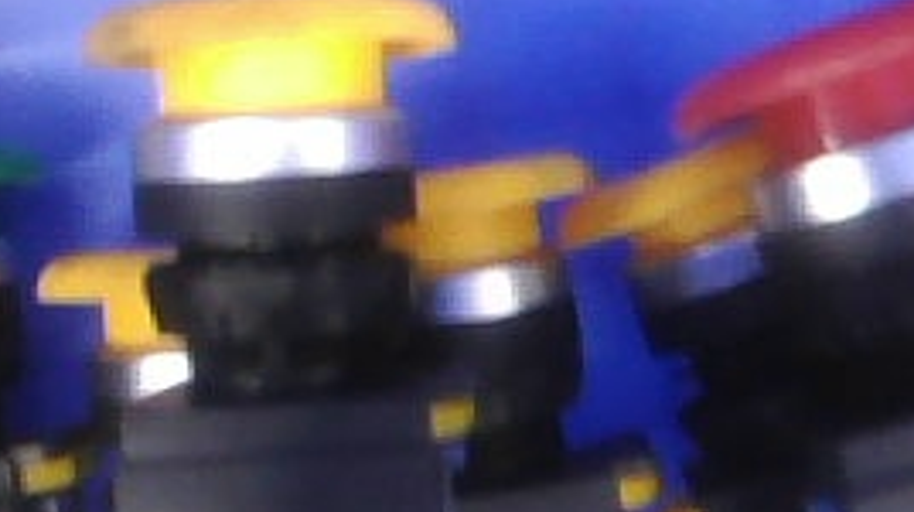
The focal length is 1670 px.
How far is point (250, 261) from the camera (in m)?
0.164
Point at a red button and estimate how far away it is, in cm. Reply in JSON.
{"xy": [902, 66], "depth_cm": 15.8}
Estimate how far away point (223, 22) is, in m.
0.157
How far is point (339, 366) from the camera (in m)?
0.167
